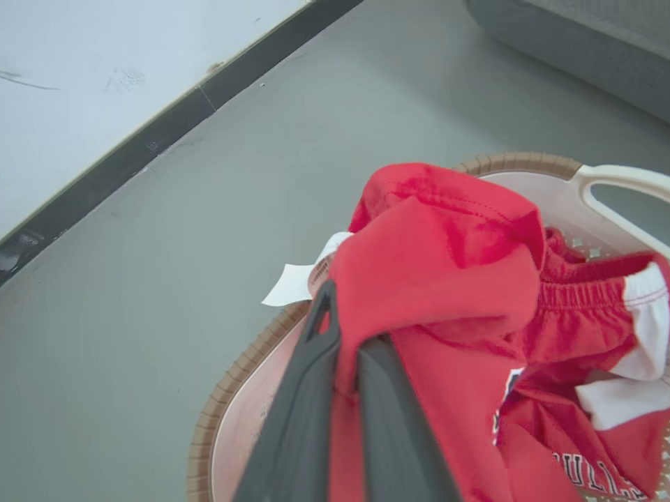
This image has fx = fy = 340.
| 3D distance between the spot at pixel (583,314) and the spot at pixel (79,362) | 0.507 m |
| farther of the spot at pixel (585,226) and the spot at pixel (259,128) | the spot at pixel (259,128) |
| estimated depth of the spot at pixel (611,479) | 0.186 m |
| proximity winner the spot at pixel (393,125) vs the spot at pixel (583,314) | the spot at pixel (583,314) |
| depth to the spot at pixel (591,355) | 0.213 m |
